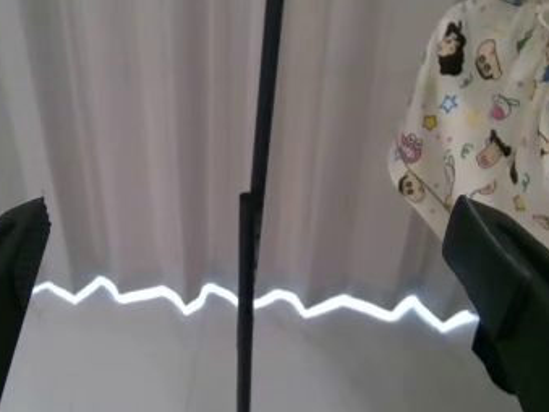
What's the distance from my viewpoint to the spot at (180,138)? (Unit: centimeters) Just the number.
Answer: 121.6
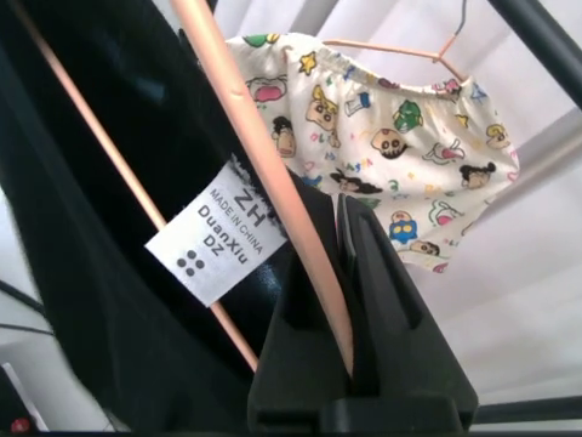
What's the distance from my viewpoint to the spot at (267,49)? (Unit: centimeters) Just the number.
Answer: 37.0
